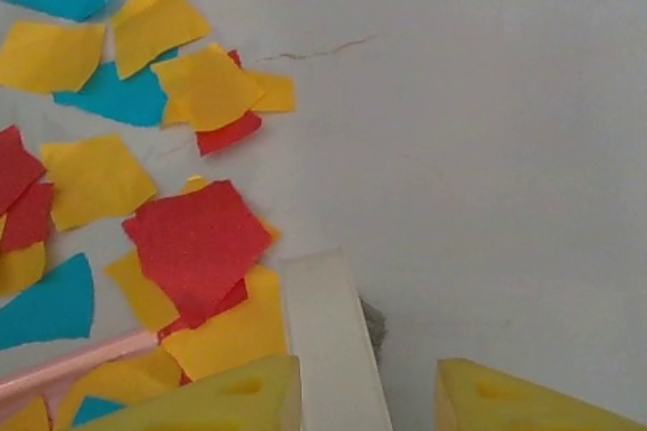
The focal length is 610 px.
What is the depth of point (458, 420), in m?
0.07
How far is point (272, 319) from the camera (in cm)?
25.9
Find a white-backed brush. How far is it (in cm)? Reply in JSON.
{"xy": [333, 347], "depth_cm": 16.6}
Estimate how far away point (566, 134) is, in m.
0.29
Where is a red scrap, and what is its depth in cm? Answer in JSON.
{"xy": [196, 237], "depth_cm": 27.3}
